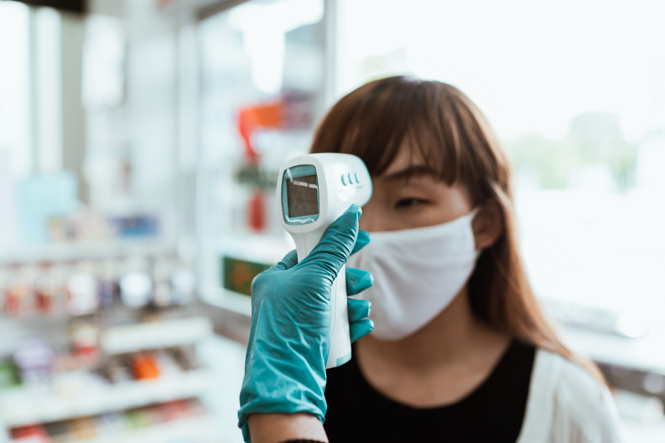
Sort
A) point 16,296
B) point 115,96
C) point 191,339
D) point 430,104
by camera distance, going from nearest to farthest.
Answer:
point 430,104 < point 16,296 < point 191,339 < point 115,96

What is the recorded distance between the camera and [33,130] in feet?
13.0

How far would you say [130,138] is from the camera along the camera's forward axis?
3512mm

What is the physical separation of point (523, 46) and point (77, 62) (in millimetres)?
3513

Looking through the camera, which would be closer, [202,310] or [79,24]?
[202,310]

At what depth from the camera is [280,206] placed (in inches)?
31.0

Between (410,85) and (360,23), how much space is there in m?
1.64

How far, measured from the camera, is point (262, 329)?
0.68 m

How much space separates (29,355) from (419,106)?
2313 millimetres

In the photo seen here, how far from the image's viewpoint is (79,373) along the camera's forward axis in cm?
247

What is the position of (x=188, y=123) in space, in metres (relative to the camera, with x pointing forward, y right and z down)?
(3.66, -1.06, -0.72)

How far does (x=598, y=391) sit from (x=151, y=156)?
3.21 meters

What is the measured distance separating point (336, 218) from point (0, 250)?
2.29m

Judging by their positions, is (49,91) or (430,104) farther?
(49,91)

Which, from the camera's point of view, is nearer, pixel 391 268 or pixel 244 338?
pixel 391 268

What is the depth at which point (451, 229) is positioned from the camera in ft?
3.47

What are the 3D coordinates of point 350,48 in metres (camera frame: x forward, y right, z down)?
(2.58, 0.09, -0.90)

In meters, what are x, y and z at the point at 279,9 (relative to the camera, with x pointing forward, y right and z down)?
(3.09, -0.33, -1.32)

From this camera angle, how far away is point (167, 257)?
2846mm

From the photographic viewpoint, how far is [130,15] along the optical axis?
3.47 metres

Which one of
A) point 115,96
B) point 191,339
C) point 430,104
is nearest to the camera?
point 430,104

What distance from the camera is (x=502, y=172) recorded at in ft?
3.72

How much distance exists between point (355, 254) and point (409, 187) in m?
0.18
